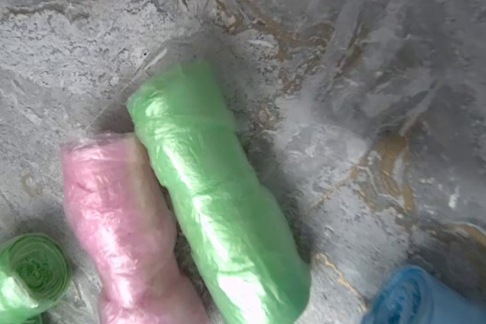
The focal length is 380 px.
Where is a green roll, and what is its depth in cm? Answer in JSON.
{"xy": [219, 199], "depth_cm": 13.9}
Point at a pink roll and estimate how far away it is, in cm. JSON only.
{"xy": [136, 264], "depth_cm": 15.6}
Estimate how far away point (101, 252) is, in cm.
15.5
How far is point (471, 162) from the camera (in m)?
0.136
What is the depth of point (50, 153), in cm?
19.7
